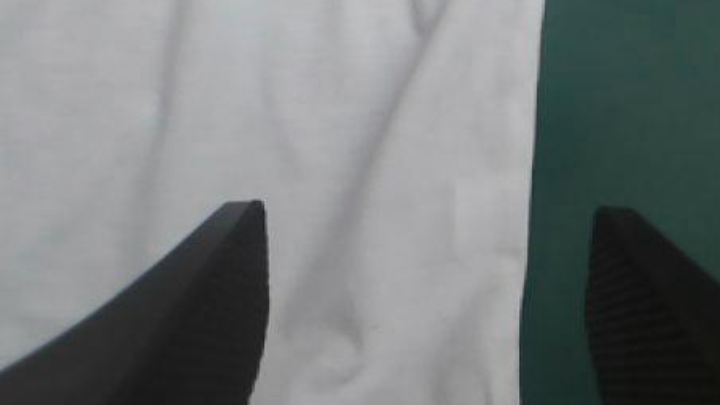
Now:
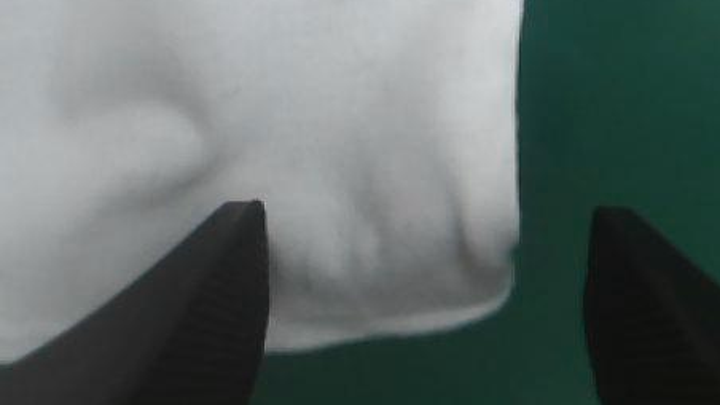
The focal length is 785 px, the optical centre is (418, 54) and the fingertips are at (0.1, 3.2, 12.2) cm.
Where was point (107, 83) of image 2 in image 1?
[313, 317]
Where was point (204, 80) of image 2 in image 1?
[364, 317]
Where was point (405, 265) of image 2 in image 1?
out of view
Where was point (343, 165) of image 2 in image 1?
[428, 374]
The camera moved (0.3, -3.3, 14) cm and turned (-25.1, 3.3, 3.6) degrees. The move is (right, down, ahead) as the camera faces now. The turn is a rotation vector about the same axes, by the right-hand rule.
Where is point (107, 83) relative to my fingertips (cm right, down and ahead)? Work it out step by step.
Match in image 1: (313, 317)
Lens distortion: small
Without the rotation = (313, 317) rotated by (25.1, -3.3, -3.6) degrees = (277, -28)
Parallax in x = 277 − 107 = 170 px
Pixels from centre = 277 − 418 = -141 px
Depth = (focal length × move right − pixels from centre × move ahead) / parallax = (785 × 0.3 − (-141) × 14) / 170 = (235.5 − (-1974)) / 170 = 2209.5 / 170 = 13.0 cm
Right of the camera = (x − centre x) × depth / focal length = (107 − 418) × 13.0 / 785 = -5.2 cm
Down from the camera = (y − centre y) × depth / focal length = (83 − 54) × 13.0 / 785 = 0.5 cm
Offset = (right, down, depth) − fingertips = (-5.2, 0.5, 13.0) − (0.1, 3.2, 12.2) = (-5.3, -2.7, 0.8) cm
Between the fingers? no
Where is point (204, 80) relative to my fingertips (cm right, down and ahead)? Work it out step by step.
Match in image 1: (364, 317)
Lens distortion: small
Without the rotation = (364, 317) rotated by (25.1, -3.3, -3.6) degrees = (327, -32)
Parallax in x = 327 − 204 = 123 px
Pixels from centre = 327 − 418 = -91 px
Depth = (focal length × move right − pixels from centre × move ahead) / parallax = (785 × 0.3 − (-91) × 14) / 123 = (235.5 − (-1274)) / 123 = 1509.5 / 123 = 12.3 cm
Right of the camera = (x − centre x) × depth / focal length = (204 − 418) × 12.3 / 785 = -3.4 cm
Down from the camera = (y − centre y) × depth / focal length = (80 − 54) × 12.3 / 785 = 0.4 cm
Offset = (right, down, depth) − fingertips = (-3.4, 0.4, 12.3) − (0.1, 3.2, 12.2) = (-3.5, -2.8, 0.1) cm
Between the fingers? no
